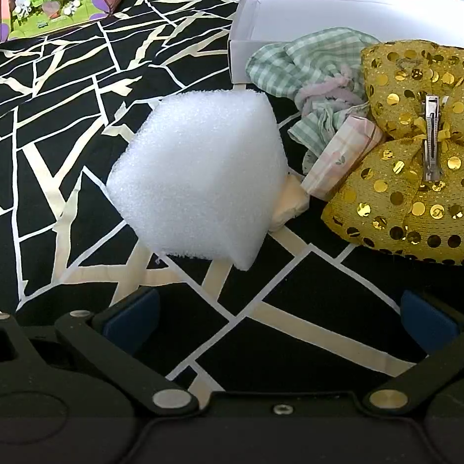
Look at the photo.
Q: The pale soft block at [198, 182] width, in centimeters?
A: 7.4 centimeters
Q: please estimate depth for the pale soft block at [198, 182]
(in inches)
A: 5.1 inches
